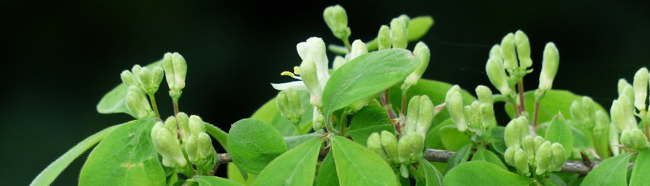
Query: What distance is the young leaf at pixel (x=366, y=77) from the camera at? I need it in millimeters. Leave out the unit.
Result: 239
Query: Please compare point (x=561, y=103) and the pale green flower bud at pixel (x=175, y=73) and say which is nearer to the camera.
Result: pale green flower bud at pixel (x=175, y=73)
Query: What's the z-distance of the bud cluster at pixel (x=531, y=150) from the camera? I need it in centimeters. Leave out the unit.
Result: 25.6
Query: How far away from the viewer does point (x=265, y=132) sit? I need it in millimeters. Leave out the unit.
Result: 247
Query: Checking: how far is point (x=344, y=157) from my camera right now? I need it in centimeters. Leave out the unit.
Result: 23.4
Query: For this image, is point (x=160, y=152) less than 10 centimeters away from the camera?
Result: no
